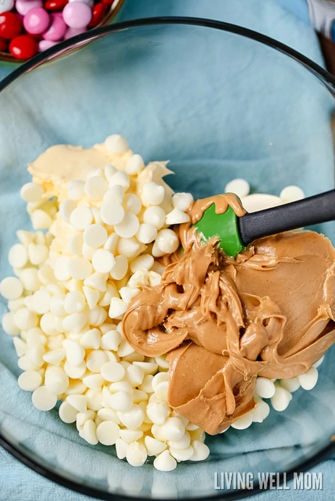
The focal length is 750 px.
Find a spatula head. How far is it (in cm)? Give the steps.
Location: (221, 230)
Opposite edges: (203, 213), (243, 250)
Size in pixels = sqrt((243 - 203)**2 + (250 - 213)**2) = 54 px
Physical size ~ 2.6 cm
Distance = focal length * physical size / size in pixels = 750 * 2.6 / 54 = 36.1 cm
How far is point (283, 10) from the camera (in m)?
0.444
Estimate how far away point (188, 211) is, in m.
0.383
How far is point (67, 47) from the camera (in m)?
0.387
